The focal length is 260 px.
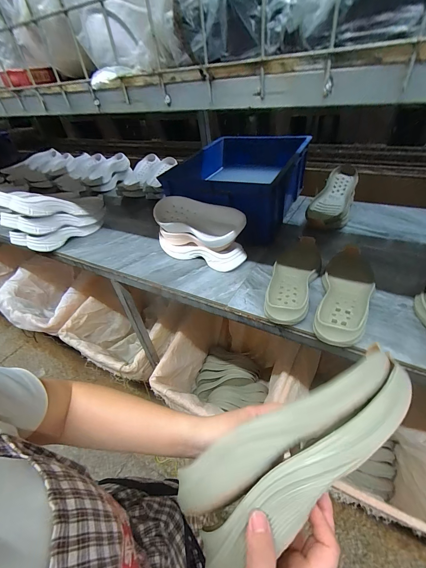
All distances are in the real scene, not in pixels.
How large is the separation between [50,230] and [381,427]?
996 millimetres

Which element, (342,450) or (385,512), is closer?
(342,450)

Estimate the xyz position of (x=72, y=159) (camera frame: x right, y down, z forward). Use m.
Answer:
(-0.771, -0.668, 1.520)

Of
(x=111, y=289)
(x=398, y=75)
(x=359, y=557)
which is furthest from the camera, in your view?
(x=111, y=289)

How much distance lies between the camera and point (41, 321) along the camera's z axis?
1321mm

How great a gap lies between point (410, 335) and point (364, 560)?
38.73 inches

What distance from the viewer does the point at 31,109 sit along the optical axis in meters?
0.531

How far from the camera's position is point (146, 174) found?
1324 millimetres

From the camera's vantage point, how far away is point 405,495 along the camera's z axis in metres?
0.754

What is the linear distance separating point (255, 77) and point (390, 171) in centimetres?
152.7

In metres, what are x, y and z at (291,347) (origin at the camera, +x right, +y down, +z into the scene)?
(0.386, 0.322, 1.218)

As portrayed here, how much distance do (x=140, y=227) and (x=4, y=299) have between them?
3.150 ft

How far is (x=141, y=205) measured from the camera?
1.184 meters

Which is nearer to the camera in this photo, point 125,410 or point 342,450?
point 342,450

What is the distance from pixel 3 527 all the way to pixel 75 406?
0.185m

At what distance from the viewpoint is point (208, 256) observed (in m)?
0.701

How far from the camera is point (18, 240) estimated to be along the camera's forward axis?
912 millimetres

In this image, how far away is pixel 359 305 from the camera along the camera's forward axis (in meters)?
0.499

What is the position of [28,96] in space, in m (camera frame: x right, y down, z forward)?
(-0.334, -0.333, 0.517)

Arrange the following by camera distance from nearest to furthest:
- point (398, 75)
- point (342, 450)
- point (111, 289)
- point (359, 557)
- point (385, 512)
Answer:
point (342, 450)
point (398, 75)
point (385, 512)
point (359, 557)
point (111, 289)

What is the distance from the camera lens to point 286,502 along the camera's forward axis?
19.9cm

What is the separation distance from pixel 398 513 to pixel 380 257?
2.258 ft

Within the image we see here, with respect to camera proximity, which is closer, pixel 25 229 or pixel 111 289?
pixel 25 229
